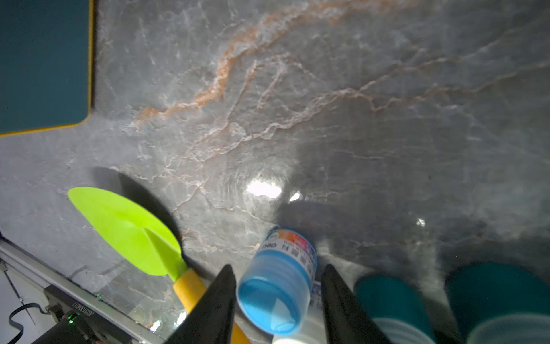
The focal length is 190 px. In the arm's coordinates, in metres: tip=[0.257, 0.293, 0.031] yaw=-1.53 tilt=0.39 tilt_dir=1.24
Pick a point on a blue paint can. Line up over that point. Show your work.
Blue paint can: at (277, 292)
Where the gripper would land: (277, 277)
Error right in the image ≈ 0.004 m
Error up in the image ≈ 0.005 m, ignoring height (the point only appears below the landing spot because of the viewpoint)
Image right, in the arm's axes = (cos(yaw), sin(yaw)) = (cos(-1.53), sin(-1.53)) = (0.041, -0.999)
Image up, in the arm's axes = (-sin(yaw), cos(yaw)) = (0.999, 0.041)
Move = error right × image right + error up × image up = 0.004 × (0.041, -0.999) + 0.005 × (0.999, 0.041) = (0.005, -0.004) m
Target = tip + move = (0.257, 0.293) + (0.005, -0.004) = (0.262, 0.289) m
Length of the move = √(0.005² + (-0.004)²) = 0.006 m
Already lined up (within 0.02 m)? 0.006 < 0.02, so yes
